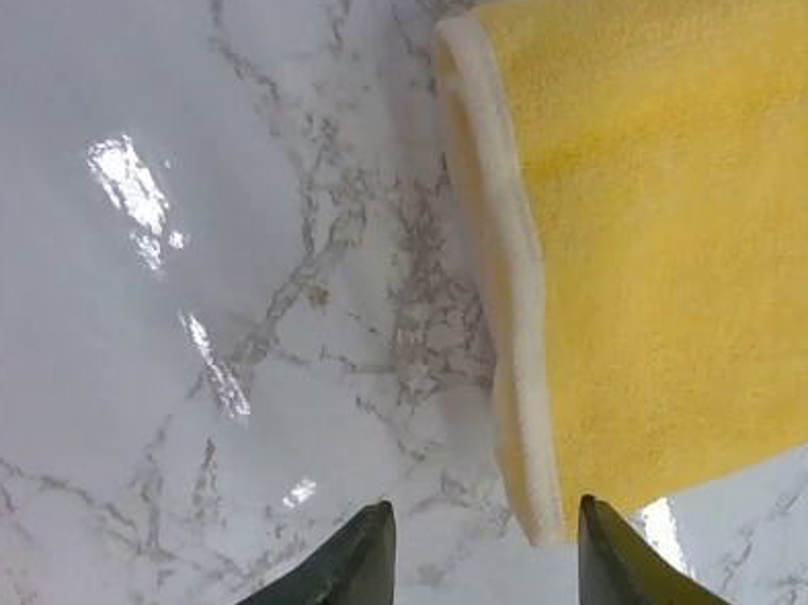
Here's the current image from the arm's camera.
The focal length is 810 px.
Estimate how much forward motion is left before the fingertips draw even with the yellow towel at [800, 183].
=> 81 mm
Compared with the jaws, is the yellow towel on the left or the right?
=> right
